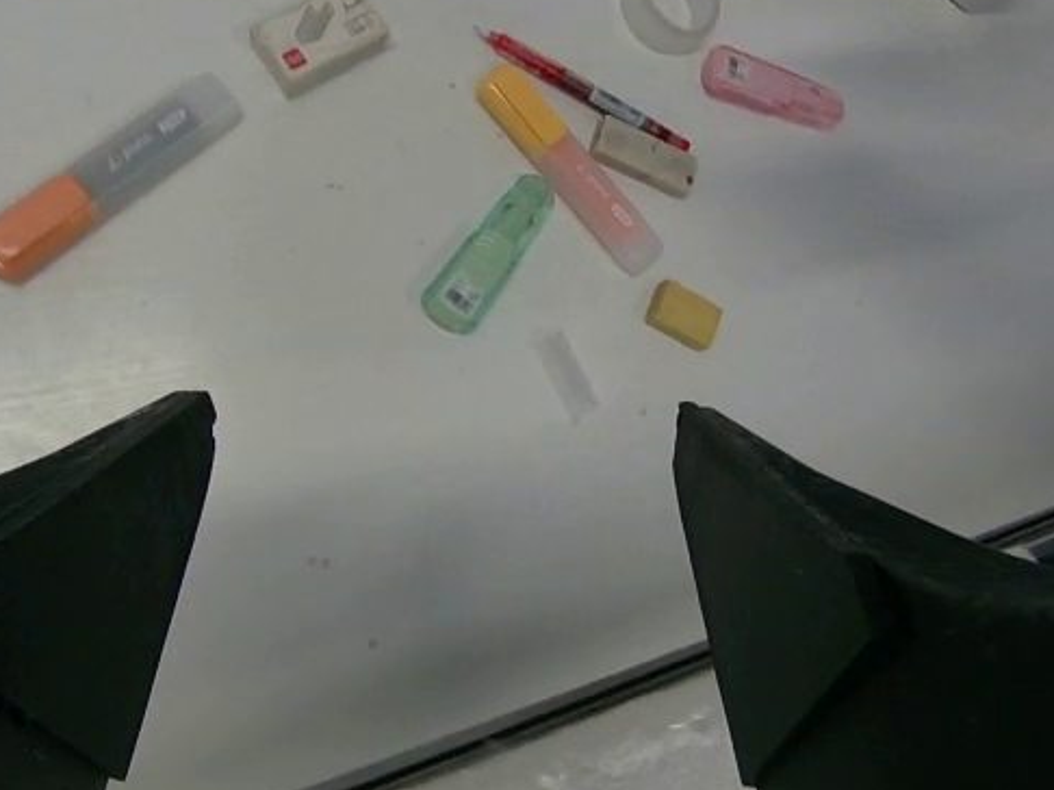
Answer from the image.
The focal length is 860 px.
1. Could you figure out which of the pink marker at pixel (736,77) and the green marker at pixel (465,291) is farther away?
1: the green marker
2: the pink marker
2: the pink marker
2. For this image, determine the depth of the red pen.
1: 1.210m
2: 0.708m
3: 0.414m
4: 2.070m
3: 0.414m
3. What would you say the width of the small white eraser at pixel (326,33) is?
1: 0.033m
2: 0.017m
1: 0.033m
4. I'm wondering whether the green marker at pixel (465,291) is less wide than 0.051m.
1: Yes
2: No
1: Yes
